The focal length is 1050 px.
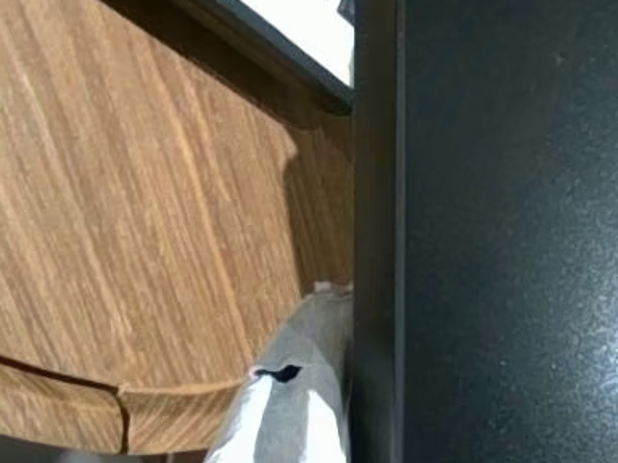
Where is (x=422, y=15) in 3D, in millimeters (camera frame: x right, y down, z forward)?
(10, -19, 97)

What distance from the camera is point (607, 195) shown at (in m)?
0.09

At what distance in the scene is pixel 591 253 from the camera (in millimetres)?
93

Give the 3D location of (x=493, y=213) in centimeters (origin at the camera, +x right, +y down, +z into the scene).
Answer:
(1.7, -0.2, 9.4)

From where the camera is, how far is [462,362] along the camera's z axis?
91 mm

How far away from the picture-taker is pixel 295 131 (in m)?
0.34

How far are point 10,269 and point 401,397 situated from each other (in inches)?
7.73

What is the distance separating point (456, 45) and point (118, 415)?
20.9 centimetres

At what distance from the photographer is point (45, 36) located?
0.27 meters

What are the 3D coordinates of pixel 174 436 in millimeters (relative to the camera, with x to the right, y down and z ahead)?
(-37, 58, 295)

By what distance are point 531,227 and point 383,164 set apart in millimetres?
15

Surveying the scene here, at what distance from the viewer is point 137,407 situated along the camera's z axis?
0.29 m

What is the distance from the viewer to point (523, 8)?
9.6 centimetres

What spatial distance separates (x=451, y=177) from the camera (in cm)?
9.4

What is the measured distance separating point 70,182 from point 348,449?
203 millimetres

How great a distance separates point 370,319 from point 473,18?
1.13 inches

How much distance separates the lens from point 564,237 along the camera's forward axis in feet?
0.30

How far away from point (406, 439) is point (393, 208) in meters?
0.02
